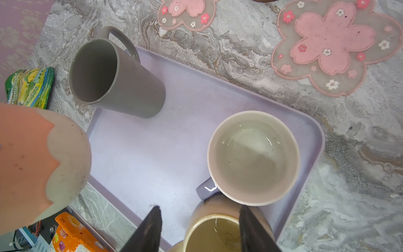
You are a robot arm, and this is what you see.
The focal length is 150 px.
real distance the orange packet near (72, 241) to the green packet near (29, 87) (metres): 0.341
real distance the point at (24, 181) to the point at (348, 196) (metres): 0.319
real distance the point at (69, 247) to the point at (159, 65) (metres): 0.354
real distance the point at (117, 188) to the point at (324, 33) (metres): 0.418
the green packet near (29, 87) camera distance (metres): 0.358
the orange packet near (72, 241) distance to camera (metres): 0.278
